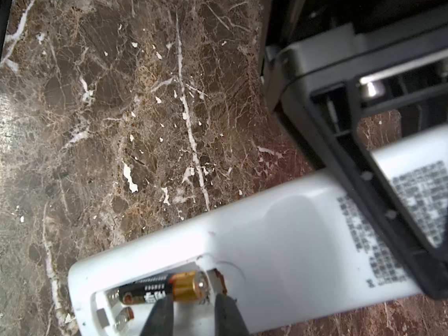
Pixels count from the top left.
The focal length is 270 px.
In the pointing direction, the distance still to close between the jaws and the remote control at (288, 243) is 2 centimeters.
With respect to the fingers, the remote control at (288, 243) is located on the right.
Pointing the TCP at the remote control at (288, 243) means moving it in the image up.
